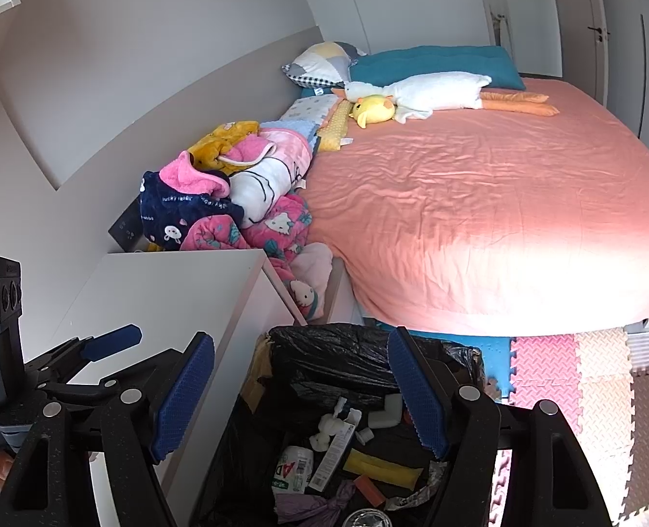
| the surface at 111,156 distance from lens | 60.4 cm |
| the surface at 393,87 depth value | 126.4 cm |
| the surface at 79,196 z distance from camera | 52.9 cm |
| excess range of the surface at 53,311 relative to the surface at 470,418 | 39.8 cm |
| camera range to the surface at 174,122 | 80.7 cm |
| distance between the surface at 393,87 and the surface at 376,390 | 136.0 cm |
